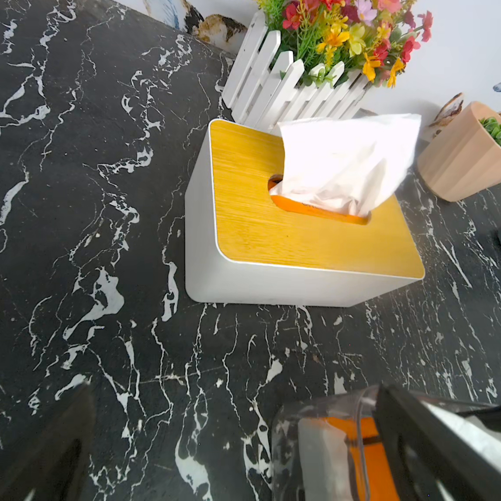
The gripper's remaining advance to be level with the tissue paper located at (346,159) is 0.172 m.
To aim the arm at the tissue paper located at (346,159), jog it 0.086 m right and 0.031 m up.
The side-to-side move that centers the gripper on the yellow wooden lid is 0.018 m right.
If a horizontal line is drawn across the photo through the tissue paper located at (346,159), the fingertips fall below it.
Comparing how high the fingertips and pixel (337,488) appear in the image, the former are higher.
